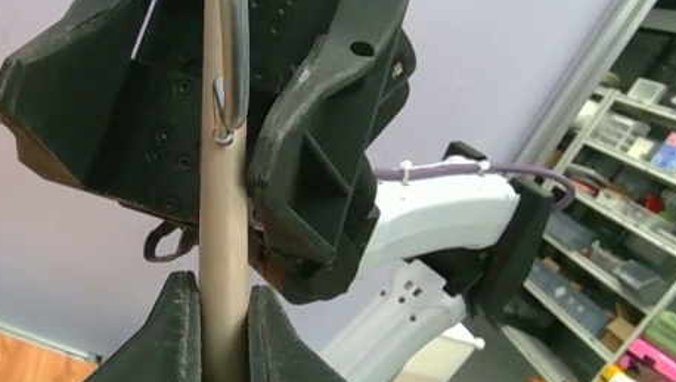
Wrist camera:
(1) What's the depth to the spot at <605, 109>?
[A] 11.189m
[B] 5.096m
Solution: B
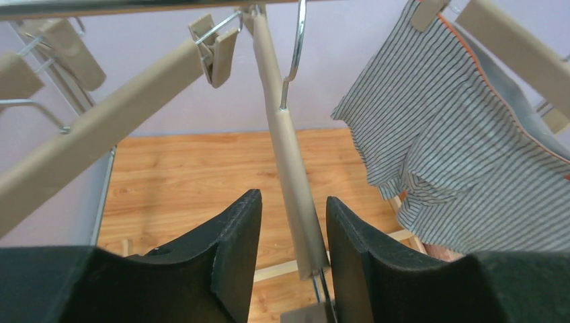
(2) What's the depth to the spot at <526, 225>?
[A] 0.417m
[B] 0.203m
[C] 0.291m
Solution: C
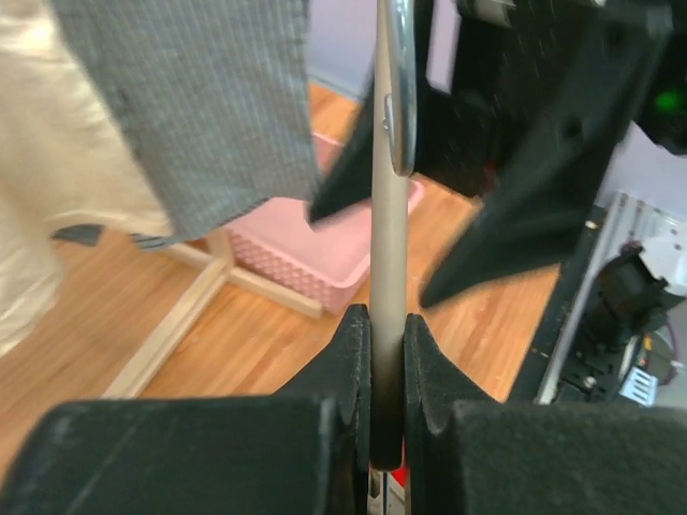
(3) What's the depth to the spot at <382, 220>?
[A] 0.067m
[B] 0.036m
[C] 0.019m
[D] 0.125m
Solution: D
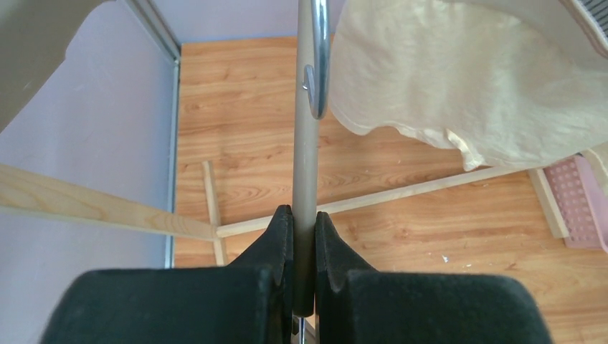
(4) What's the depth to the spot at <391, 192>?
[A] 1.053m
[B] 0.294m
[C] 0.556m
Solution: C
